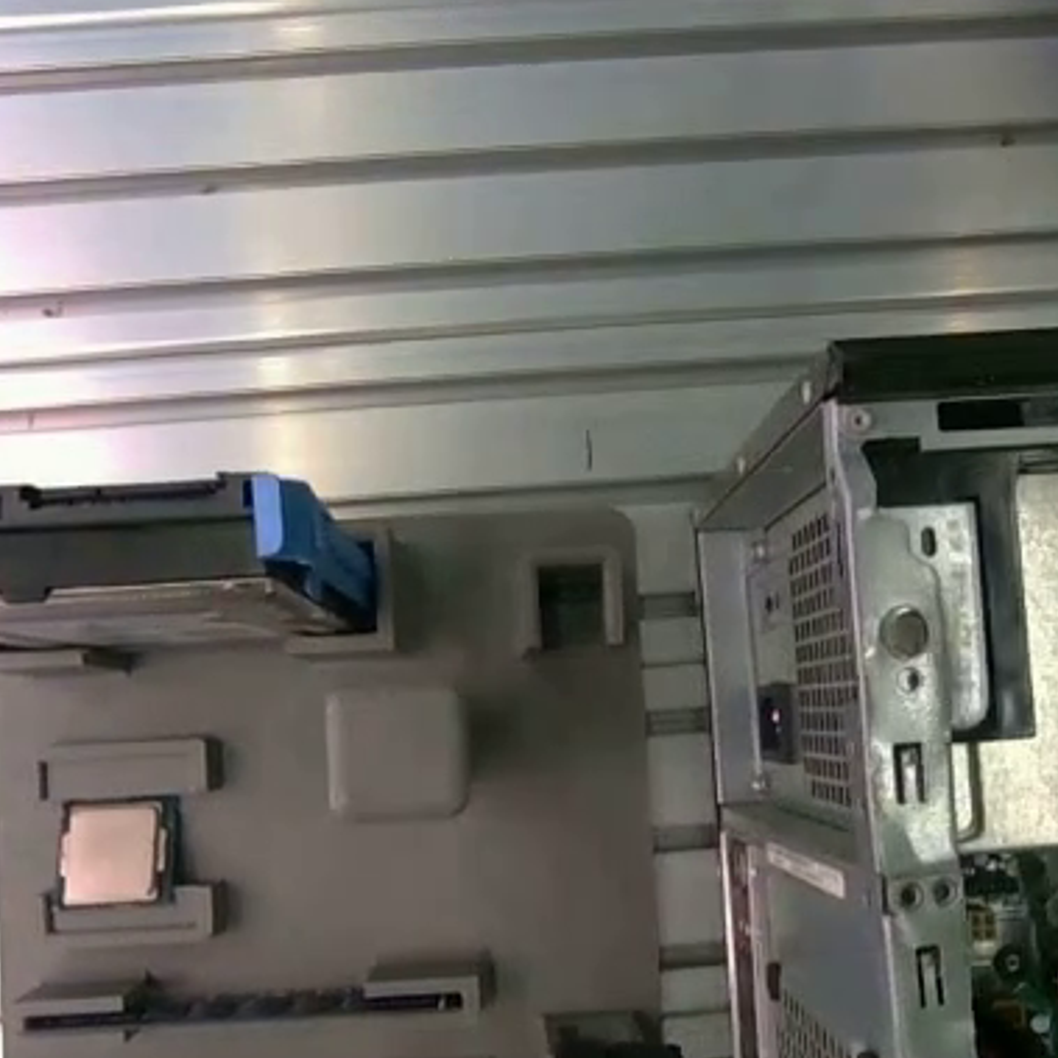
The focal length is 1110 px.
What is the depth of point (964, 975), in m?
0.21
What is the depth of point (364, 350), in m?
0.38
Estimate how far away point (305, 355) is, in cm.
38.0
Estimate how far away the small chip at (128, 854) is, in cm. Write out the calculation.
Actual size ≈ 3.4 cm
Edges: (60, 854), (166, 854)
Size in pixels = 166 - 60 = 106 px
Depth = focal length * actual size / size in pixels = 1110 * 3.4 / 106 = 35.6 cm
